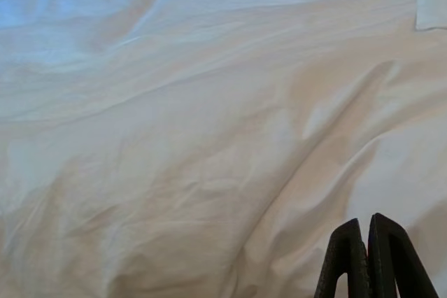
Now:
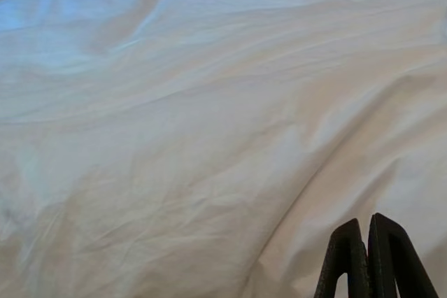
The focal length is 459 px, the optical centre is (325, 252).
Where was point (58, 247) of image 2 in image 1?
[44, 232]
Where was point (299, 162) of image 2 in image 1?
[288, 146]
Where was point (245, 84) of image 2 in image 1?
[235, 72]
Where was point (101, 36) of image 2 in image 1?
[95, 33]
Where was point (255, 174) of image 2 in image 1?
[243, 158]
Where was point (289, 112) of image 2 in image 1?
[278, 97]
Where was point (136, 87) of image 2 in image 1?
[127, 79]
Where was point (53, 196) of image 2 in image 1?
[40, 181]
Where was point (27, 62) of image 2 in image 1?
[21, 58]
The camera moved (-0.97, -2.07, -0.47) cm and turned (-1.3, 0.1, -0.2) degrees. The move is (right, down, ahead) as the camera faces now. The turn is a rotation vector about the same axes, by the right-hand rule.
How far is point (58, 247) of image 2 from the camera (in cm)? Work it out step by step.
Match in image 1: (44, 232)
Lens distortion: small
Without the rotation = (44, 232) rotated by (1.3, -0.1, 0.2) degrees = (43, 221)
Shift in y = 221 - 247 = -26 px
Pixels from centre = 221 - 252 = -31 px
Depth = (focal length · move down - pixels from centre · move ahead) / shift = (459 · (-2.07) - (-31) · (-0.47)) / (-26) = (-950.13 - 14.57) / (-26) = -964.7 / (-26) = 37.1 cm
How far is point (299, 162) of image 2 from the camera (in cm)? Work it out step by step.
Match in image 1: (288, 146)
Lens distortion: small
Without the rotation = (288, 146) rotated by (1.3, -0.1, 0.2) degrees = (287, 135)
Shift in y = 135 - 162 = -27 px
Pixels from centre = 135 - 252 = -117 px
Depth = (focal length · move down - pixels from centre · move ahead) / shift = (459 · (-2.07) - (-117) · (-0.47)) / (-27) = (-950.13 - 54.99) / (-27) = -1005.12 / (-27) = 37.2 cm
